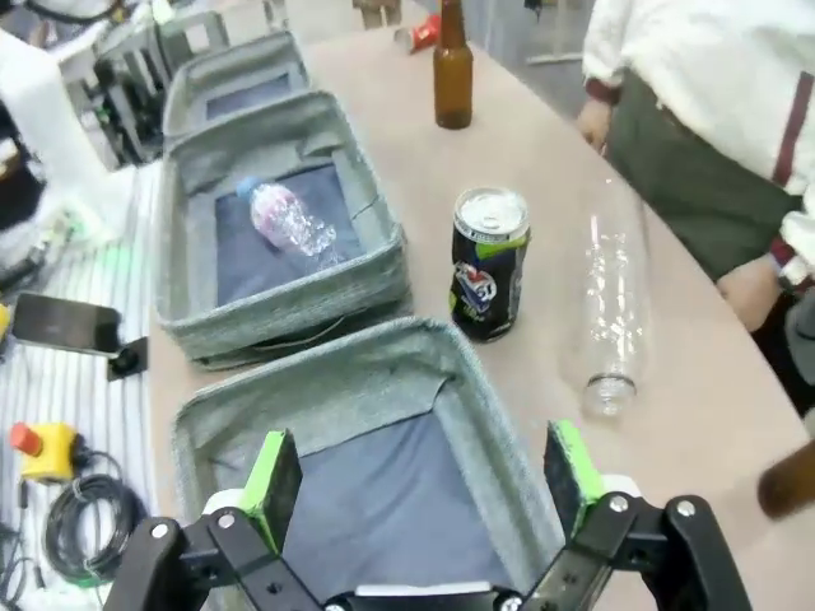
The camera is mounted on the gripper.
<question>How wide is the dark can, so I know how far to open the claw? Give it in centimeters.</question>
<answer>5 cm.</answer>
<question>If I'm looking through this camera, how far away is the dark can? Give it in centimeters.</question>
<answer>34 cm.</answer>
